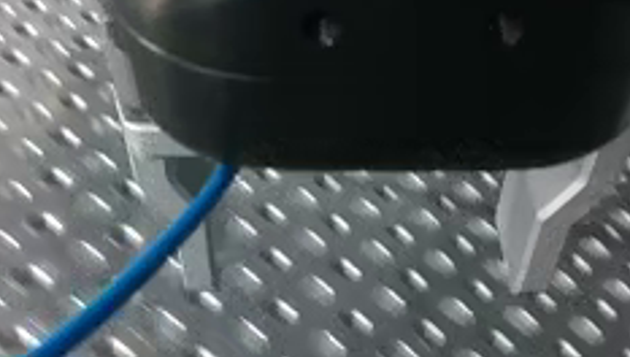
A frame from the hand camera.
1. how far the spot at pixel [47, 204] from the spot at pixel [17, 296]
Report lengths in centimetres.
Around 3.5 centimetres, point to point.
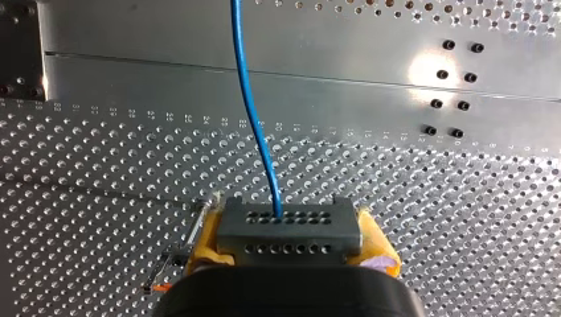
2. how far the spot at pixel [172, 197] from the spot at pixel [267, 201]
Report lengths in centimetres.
Around 11.1 centimetres, point to point.
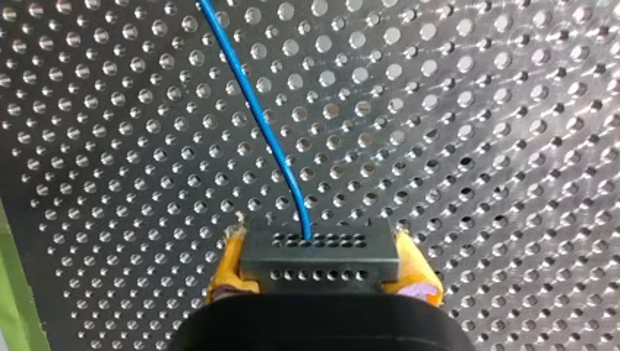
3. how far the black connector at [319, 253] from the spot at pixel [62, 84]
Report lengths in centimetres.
Around 26.0 centimetres, point to point.
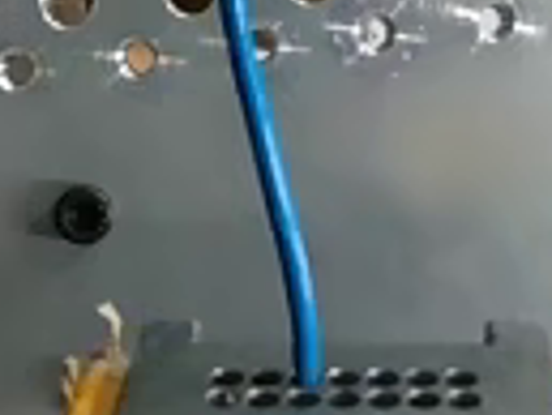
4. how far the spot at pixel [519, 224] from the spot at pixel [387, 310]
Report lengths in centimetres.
Around 2.7 centimetres, point to point.
